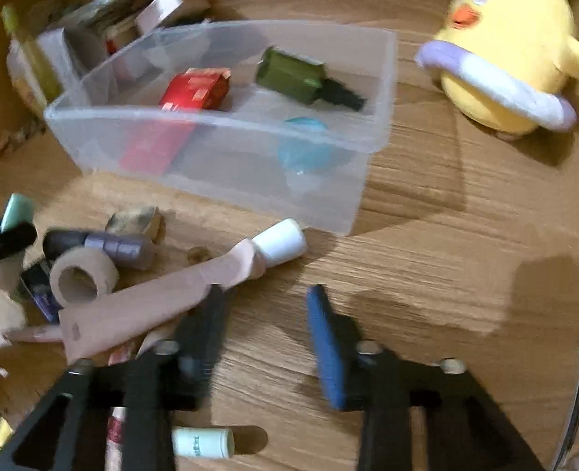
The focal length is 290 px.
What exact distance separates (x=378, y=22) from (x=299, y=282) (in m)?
0.320

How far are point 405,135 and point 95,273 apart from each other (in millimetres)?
246

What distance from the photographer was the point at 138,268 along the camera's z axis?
0.160 metres

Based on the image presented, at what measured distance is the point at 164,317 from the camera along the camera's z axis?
0.129 m

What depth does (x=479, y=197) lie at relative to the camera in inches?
6.94

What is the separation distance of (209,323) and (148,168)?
0.145 m

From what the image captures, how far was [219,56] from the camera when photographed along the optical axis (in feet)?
0.805

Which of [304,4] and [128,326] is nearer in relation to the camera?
[128,326]

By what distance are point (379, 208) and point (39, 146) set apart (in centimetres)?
43.2

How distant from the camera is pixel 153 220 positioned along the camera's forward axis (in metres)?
0.171

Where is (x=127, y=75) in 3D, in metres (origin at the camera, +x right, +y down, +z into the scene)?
(-0.162, -0.162, 0.223)

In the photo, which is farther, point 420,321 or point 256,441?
point 420,321

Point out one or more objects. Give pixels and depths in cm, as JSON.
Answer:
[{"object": "small white tube", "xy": [202, 442], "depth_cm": 9.6}, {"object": "pink tube", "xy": [158, 310], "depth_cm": 12.8}]

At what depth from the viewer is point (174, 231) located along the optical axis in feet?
0.582

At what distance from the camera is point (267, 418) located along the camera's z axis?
116 mm

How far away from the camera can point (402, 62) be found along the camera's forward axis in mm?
297

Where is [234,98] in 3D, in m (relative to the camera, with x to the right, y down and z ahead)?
(-0.052, -0.134, 0.255)

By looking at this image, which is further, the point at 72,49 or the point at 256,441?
the point at 72,49
